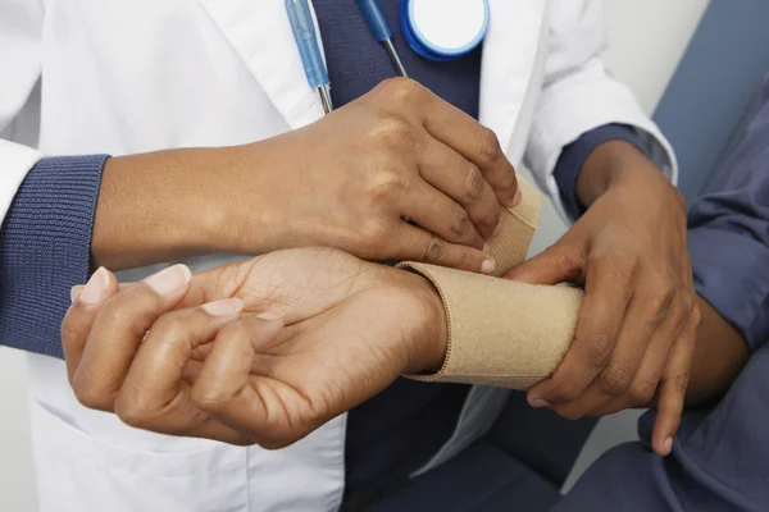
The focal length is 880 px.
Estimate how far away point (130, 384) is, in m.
0.339
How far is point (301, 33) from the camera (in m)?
0.469
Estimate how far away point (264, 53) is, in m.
0.472
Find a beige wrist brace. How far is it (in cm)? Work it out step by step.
Position in the image: (504, 311)
Edge pixels: (491, 383), (522, 181)
Apparent size = √((522 - 491)² + (383 - 181)²) = 204 px
Actual size ≈ 10.5 cm
Distance = focal length × actual size / apparent size = 880 × 10.5 / 204 = 45.3 cm
